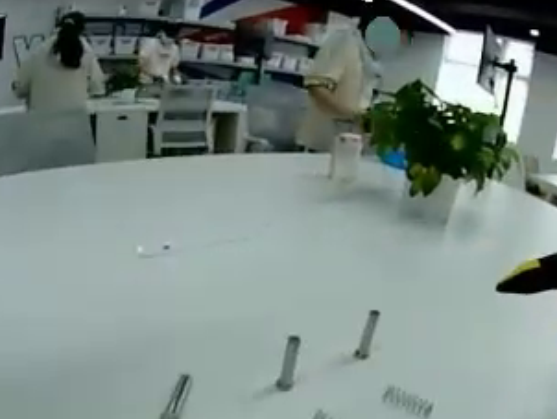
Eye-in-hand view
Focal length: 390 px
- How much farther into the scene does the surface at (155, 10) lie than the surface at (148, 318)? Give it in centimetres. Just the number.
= 453.9
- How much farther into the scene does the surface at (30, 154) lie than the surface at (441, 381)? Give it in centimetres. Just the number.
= 71.5
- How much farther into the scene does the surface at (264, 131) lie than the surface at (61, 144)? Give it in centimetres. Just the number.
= 145.5
